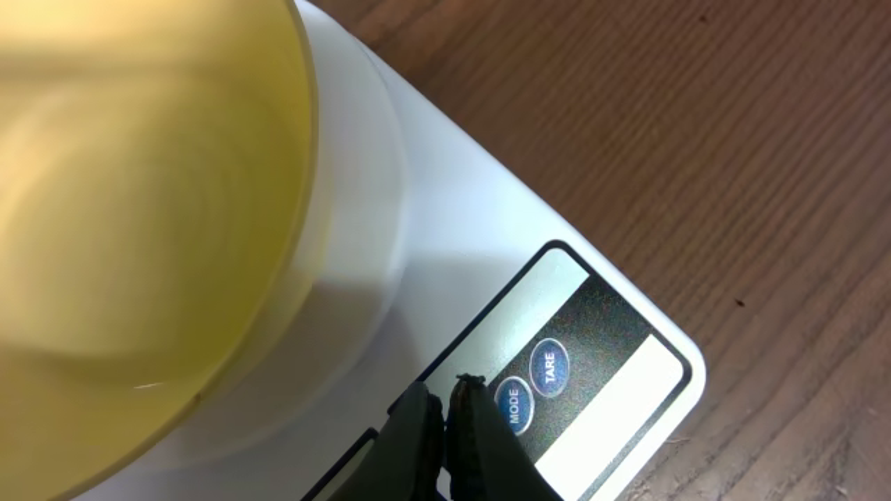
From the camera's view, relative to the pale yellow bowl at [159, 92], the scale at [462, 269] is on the right.
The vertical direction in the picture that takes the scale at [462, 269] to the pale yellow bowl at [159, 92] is up.
